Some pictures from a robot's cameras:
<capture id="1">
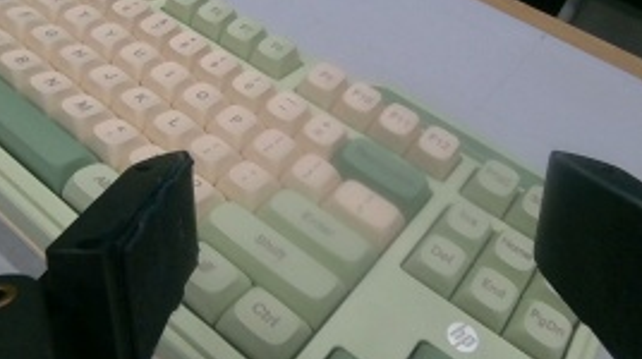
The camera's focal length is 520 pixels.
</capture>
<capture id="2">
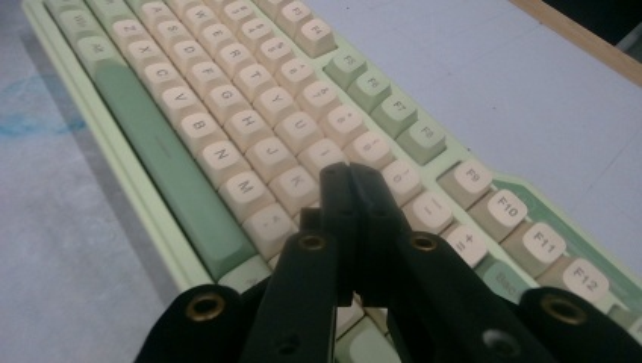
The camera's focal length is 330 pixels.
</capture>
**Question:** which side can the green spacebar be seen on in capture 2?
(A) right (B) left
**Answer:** B

